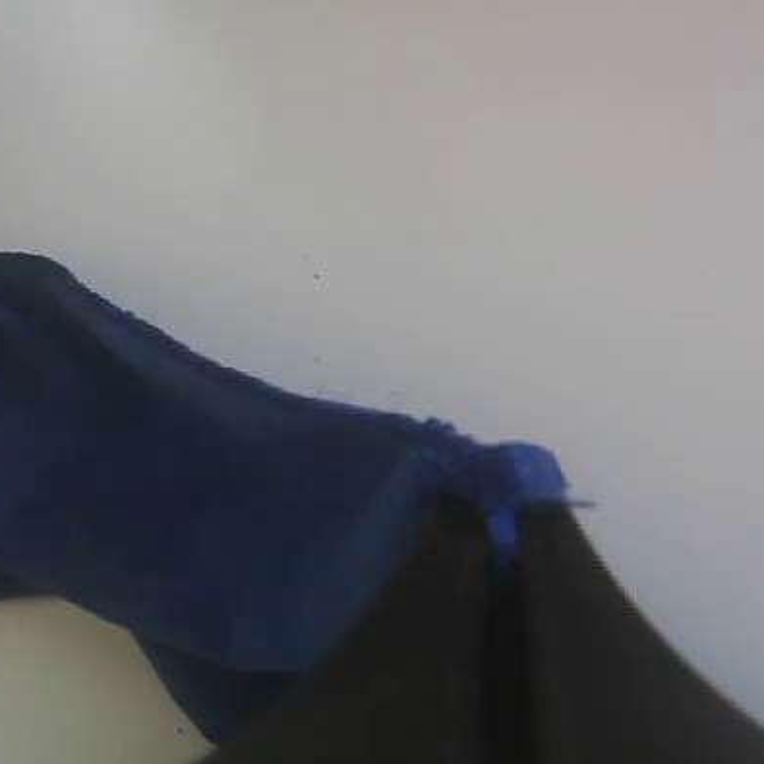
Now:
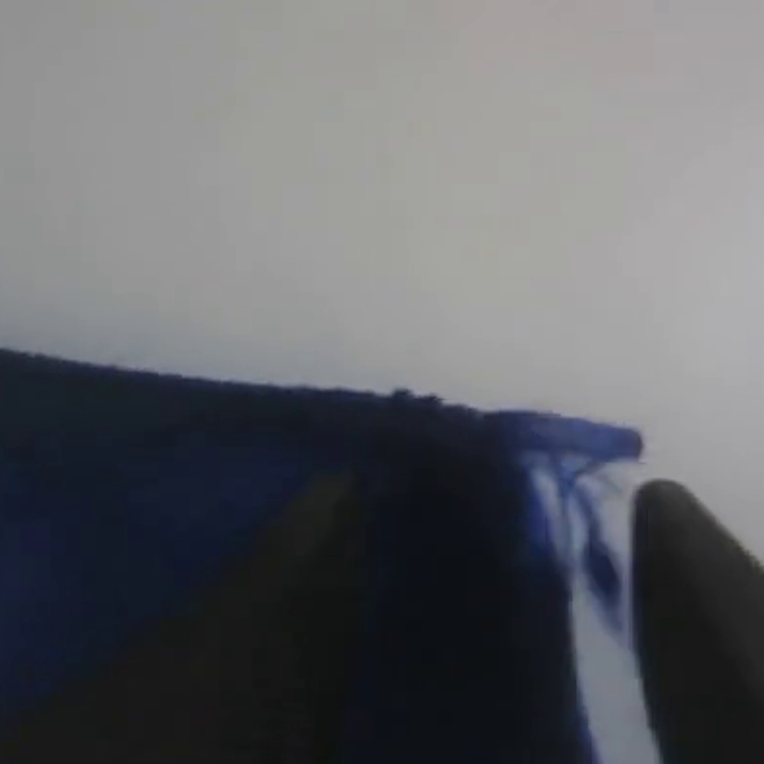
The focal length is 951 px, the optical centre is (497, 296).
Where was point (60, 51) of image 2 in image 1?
[617, 84]
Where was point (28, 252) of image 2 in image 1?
[617, 160]
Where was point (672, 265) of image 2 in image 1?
out of view
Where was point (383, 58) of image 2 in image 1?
[747, 75]
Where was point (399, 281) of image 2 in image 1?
[760, 166]
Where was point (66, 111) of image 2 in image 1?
[623, 107]
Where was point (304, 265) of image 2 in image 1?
[721, 161]
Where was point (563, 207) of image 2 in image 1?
out of view
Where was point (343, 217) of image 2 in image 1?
[735, 142]
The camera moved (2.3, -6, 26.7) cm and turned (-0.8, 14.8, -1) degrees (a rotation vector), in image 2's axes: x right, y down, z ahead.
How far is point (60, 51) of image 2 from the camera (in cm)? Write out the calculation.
In image 1: (617, 84)
Lens distortion: small
Without the rotation = (617, 84) rotated by (0.8, -14.8, 1) degrees = (374, 70)
Parallax in x = 374 − 60 = 314 px
Pixels from centre = 374 − 497 = -123 px
Depth = (focal length × move right − pixels from centre × move ahead) / parallax = (951 × 2.3 − (-123) × 26.7) / 314 = (2187.3 − (-3284.1)) / 314 = 5471.4 / 314 = 17.4 cm
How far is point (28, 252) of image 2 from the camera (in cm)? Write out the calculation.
In image 1: (617, 160)
Lens distortion: small
Without the rotation = (617, 160) rotated by (0.8, -14.8, 1) degrees = (372, 146)
Parallax in x = 372 − 28 = 344 px
Pixels from centre = 372 − 497 = -125 px
Depth = (focal length × move right − pixels from centre × move ahead) / parallax = (951 × 2.3 − (-125) × 26.7) / 344 = (2187.3 − (-3337.5)) / 344 = 5524.8 / 344 = 16.1 cm
